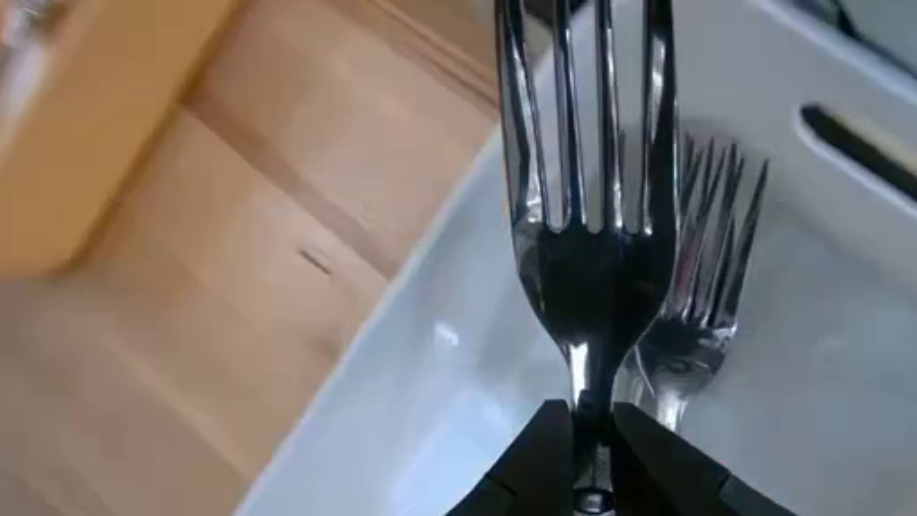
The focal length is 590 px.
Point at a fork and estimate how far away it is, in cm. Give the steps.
Position in the image: (596, 263)
Edge pixels: (513, 238), (676, 229)
Size in the image = sqrt((676 - 513)**2 + (238 - 229)**2) = 163 px
Real size ~ 2.9 cm
Depth = focal length * real size / size in the image = 590 * 2.9 / 163 = 10.5 cm
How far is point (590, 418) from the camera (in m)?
0.100
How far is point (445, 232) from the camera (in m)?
0.192
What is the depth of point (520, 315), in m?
0.183
